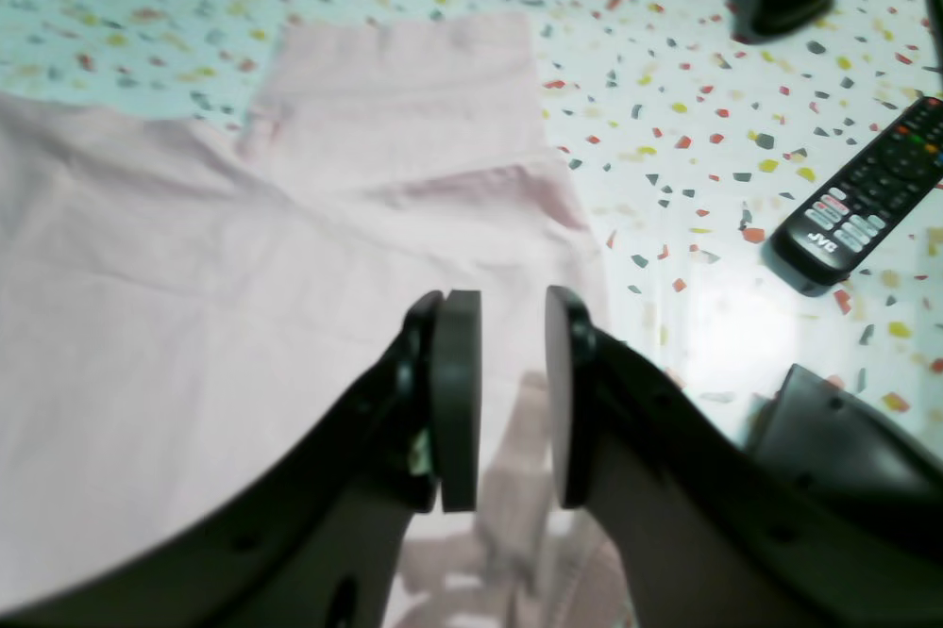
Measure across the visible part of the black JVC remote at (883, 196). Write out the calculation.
True size ≈ 4.5 cm
Endpoints: (849, 162), (904, 217)
Size in the image = √((904 − 849)² + (217 − 162)²) = 78 px
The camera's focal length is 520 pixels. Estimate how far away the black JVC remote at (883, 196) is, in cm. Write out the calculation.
Depth = focal length × true size ÷ size in the image = 520 × 4.5 ÷ 78 = 30.0 cm
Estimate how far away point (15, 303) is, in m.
0.274
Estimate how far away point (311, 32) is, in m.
0.364
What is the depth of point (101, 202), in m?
0.301
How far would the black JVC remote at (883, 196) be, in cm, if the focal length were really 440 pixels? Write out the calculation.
Depth = focal length × true size ÷ size in the image = 440 × 4.5 ÷ 78 = 25.4 cm
